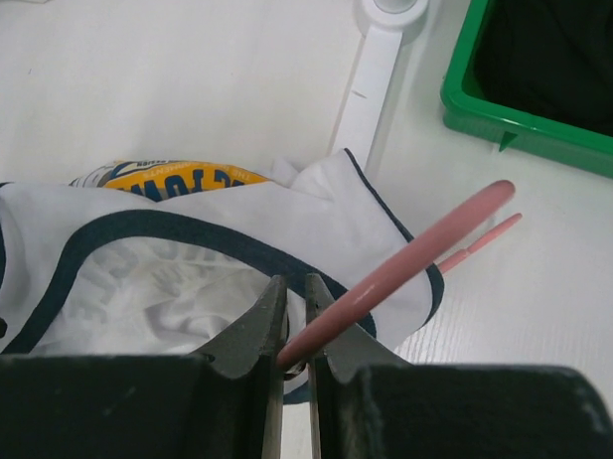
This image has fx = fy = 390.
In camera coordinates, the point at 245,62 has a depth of 34 cm.
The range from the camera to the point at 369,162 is 32 cm.
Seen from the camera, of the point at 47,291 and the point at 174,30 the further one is the point at 174,30.
